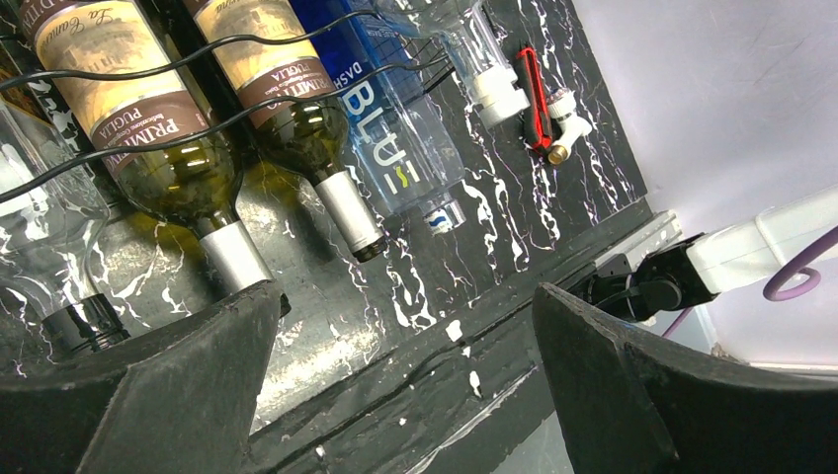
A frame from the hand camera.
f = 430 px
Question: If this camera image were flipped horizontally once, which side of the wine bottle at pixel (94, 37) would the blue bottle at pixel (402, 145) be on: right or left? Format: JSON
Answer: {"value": "left"}

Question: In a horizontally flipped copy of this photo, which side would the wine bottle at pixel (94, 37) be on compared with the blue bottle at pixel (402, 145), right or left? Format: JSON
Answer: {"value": "right"}

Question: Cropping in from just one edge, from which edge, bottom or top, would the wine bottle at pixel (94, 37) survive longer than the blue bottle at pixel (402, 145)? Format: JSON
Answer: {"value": "bottom"}

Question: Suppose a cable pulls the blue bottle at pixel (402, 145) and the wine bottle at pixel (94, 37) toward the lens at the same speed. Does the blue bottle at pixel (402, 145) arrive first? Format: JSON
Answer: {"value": "no"}

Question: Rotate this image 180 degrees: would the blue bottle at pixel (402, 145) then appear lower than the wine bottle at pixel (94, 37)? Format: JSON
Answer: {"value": "no"}

